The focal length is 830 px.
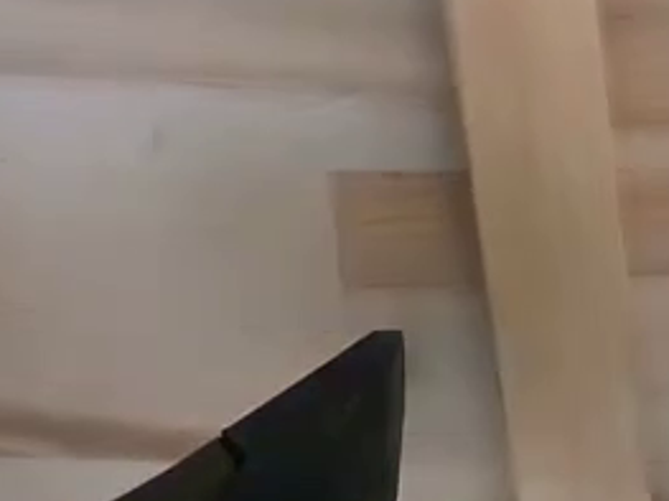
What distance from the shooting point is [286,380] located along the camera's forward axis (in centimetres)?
12.1

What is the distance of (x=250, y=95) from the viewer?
4.11 inches

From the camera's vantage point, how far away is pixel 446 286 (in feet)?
0.36

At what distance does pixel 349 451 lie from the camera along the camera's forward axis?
0.08 metres

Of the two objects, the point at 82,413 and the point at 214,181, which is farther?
the point at 82,413

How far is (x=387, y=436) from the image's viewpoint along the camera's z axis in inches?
3.58

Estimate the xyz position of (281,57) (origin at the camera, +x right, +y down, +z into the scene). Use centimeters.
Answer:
(-0.6, -2.3, 10.1)

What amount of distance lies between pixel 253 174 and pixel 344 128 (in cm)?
1.4

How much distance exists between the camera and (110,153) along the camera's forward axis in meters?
0.11

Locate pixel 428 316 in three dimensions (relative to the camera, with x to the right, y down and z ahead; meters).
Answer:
(0.013, 0.009, 0.111)

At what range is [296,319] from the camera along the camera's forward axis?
4.58 inches

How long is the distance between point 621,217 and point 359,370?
0.04 meters

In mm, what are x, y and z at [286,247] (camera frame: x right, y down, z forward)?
(-6, 0, 112)

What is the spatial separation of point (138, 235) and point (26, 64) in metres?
0.03

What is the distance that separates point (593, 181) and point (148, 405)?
0.07 meters

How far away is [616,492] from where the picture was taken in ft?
0.36

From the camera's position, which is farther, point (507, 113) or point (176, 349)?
point (176, 349)

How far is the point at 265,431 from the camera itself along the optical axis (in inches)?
2.97

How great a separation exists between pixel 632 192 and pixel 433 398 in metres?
0.04

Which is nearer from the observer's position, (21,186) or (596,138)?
(596,138)
